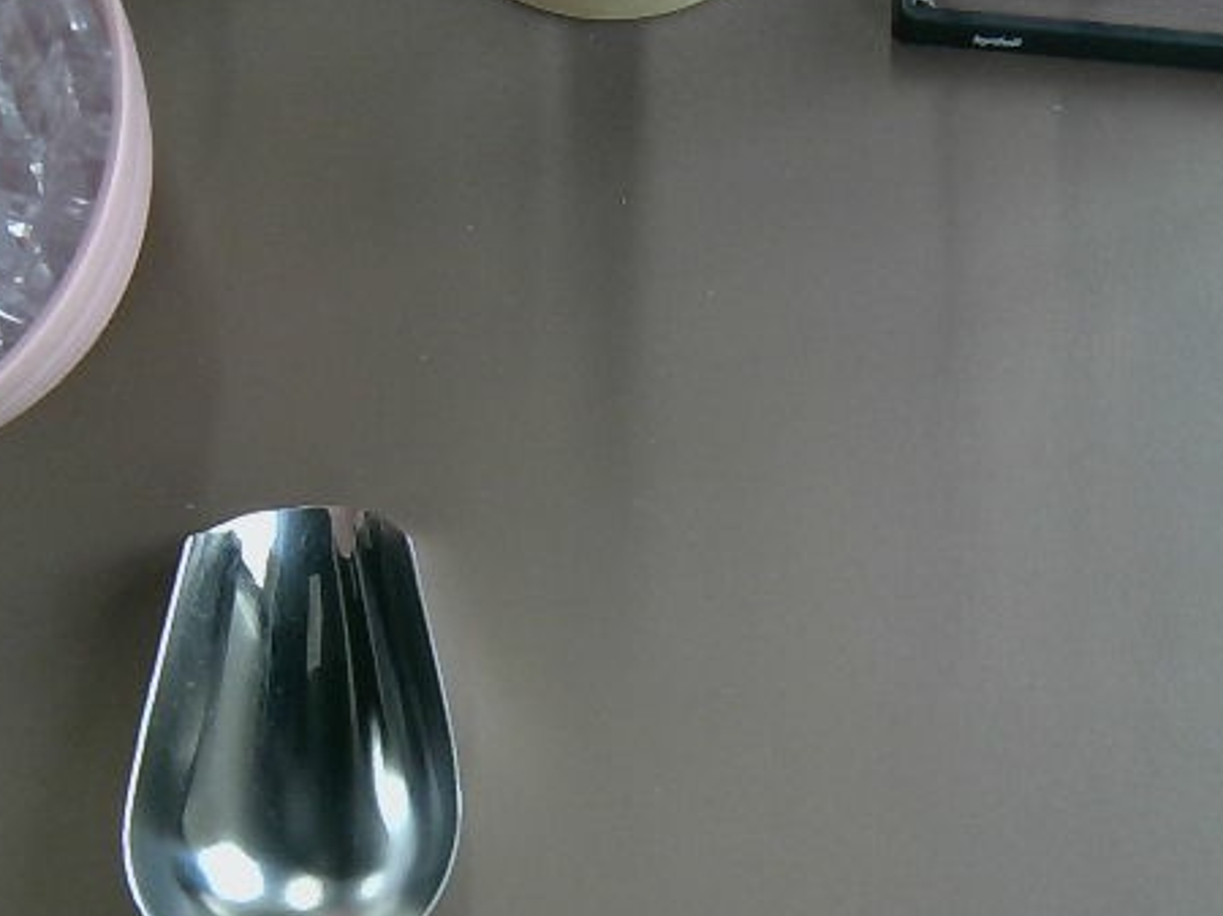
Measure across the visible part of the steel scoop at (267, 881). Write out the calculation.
Actual size ≈ 9.0 cm
Endpoints: (124, 857), (432, 909)
Size in the image = √((432 - 124)² + (909 - 857)²) = 312 px
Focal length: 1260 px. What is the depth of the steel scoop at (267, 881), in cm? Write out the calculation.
Distance from the camera = focal length × actual size / size in the image = 1260 × 9.0 / 312 = 36.3 cm
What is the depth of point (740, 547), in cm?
41.3
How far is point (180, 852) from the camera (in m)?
0.369
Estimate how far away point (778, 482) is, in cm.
41.4
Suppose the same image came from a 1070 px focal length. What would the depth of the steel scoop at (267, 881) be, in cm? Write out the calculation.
Distance from the camera = focal length × actual size / size in the image = 1070 × 9.0 / 312 = 30.9 cm
